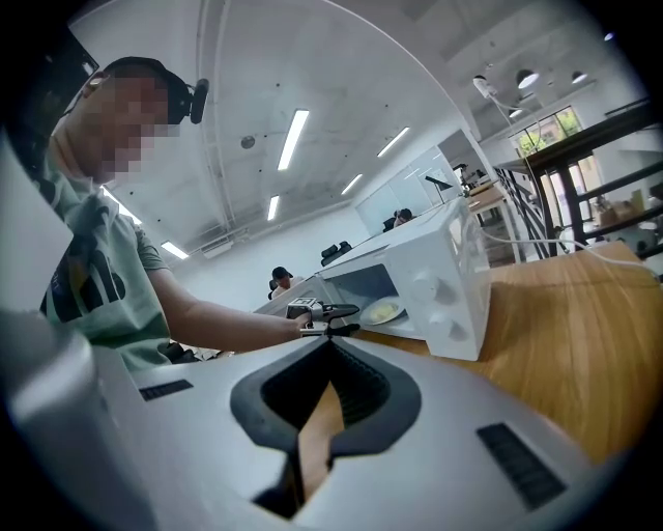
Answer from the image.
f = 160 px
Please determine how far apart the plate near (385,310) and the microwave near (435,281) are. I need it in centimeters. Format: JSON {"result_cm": 29.4}
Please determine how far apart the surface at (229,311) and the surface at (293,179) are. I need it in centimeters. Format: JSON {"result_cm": 518.0}
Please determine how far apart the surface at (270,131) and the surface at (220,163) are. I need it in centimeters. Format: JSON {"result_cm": 113.9}
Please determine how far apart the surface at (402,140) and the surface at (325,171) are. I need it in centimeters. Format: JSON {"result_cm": 279.8}
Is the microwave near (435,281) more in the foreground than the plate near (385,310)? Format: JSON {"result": true}
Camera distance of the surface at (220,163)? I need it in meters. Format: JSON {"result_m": 2.127}
